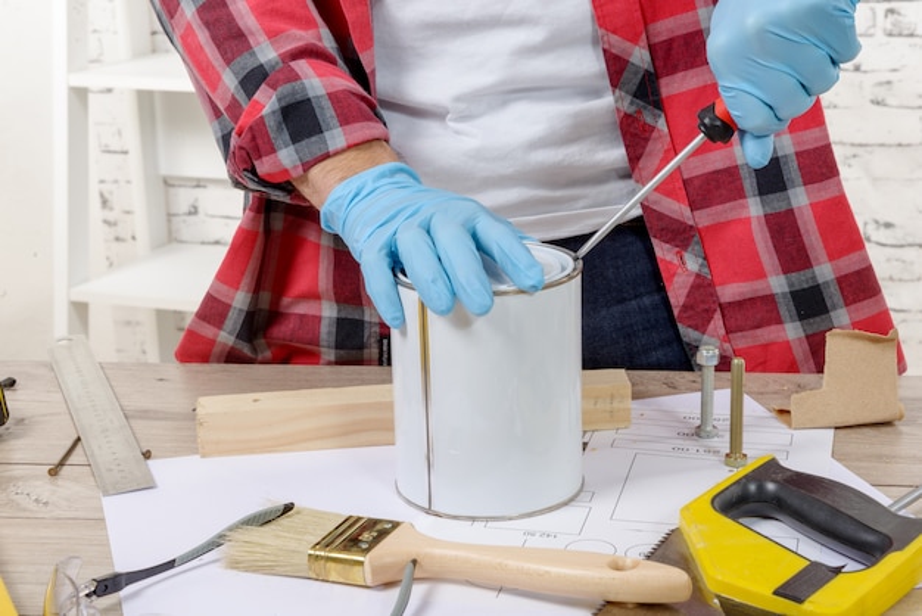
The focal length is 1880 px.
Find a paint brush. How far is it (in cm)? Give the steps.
Pixel: (442, 560)
Edges: (226, 538), (690, 587)
Size in pixels = sqrt((690 - 226)^2 + (587 - 538)^2) = 467 px
Real size: about 25.6 cm
Distance = focal length * real size / size in pixels = 1880 * 25.6 / 467 = 103.1 cm
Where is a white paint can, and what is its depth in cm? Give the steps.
Pixel: (492, 400)
Edges: (460, 515), (536, 243)
Size in pixels = sqrt((536 - 460)^2 + (515 - 243)^2) = 282 px
Real size: about 16.3 cm
Distance = focal length * real size / size in pixels = 1880 * 16.3 / 282 = 108.7 cm
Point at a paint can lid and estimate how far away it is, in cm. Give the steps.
Pixel: (544, 255)
Edges: (398, 283), (581, 263)
Size in pixels = sqrt((581 - 398)^2 + (283 - 263)^2) = 184 px
Real size: about 10.8 cm
Distance = focal length * real size / size in pixels = 1880 * 10.8 / 184 = 110.3 cm
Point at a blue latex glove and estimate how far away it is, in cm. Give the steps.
Pixel: (426, 242)
Edges: (326, 204), (541, 286)
Size in pixels = sqrt((541 - 326)^2 + (286 - 204)^2) = 230 px
Real size: about 13.7 cm
Distance = focal length * real size / size in pixels = 1880 * 13.7 / 230 = 112.0 cm
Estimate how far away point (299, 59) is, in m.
1.315
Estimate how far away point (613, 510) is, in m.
1.121
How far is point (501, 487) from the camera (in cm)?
110.3
